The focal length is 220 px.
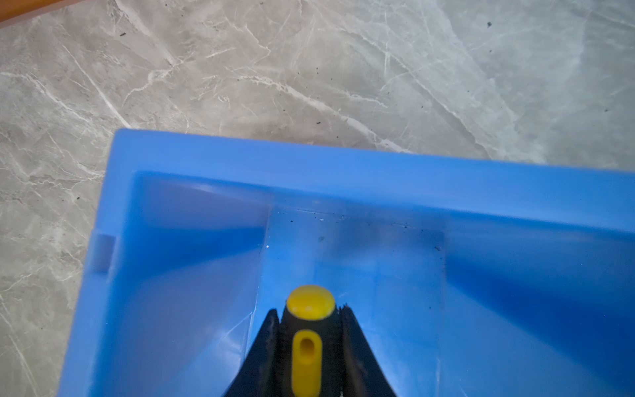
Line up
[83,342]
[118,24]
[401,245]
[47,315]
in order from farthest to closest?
[118,24] > [47,315] > [401,245] > [83,342]

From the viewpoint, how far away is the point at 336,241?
0.522ft

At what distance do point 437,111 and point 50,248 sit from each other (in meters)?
0.355

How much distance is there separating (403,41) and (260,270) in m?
0.196

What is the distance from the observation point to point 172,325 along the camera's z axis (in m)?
0.088

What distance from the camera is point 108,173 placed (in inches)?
2.68

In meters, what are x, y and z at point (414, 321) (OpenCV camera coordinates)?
(0.068, 0.079, 0.145)

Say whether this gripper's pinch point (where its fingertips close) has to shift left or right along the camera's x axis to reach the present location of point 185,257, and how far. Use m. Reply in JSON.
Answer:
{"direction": "left", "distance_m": 0.050}

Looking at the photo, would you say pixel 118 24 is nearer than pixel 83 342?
No

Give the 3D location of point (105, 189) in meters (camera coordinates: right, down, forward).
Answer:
(-0.062, -0.001, 0.068)

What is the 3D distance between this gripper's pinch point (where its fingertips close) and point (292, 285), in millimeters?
69

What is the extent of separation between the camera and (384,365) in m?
0.145

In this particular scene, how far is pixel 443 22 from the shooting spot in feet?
0.547

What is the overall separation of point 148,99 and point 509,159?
0.296 meters

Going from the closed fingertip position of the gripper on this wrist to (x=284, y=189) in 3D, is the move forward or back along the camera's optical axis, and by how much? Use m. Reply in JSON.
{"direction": "back", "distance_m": 0.036}

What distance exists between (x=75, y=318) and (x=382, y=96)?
0.623 feet

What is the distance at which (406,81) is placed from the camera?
166mm

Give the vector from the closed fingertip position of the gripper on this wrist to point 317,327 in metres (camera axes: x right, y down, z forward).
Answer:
(0.003, -0.008, -0.020)

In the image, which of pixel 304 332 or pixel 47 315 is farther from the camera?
pixel 47 315

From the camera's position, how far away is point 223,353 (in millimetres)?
132

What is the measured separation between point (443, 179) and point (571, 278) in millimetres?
53

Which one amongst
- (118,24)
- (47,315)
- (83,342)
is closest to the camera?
(83,342)

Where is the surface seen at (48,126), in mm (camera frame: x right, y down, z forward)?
(-269, -63, 227)

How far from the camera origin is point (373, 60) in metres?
0.173

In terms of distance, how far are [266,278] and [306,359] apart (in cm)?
10.6

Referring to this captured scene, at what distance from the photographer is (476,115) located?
155 millimetres

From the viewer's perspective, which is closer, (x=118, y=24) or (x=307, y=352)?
(x=307, y=352)
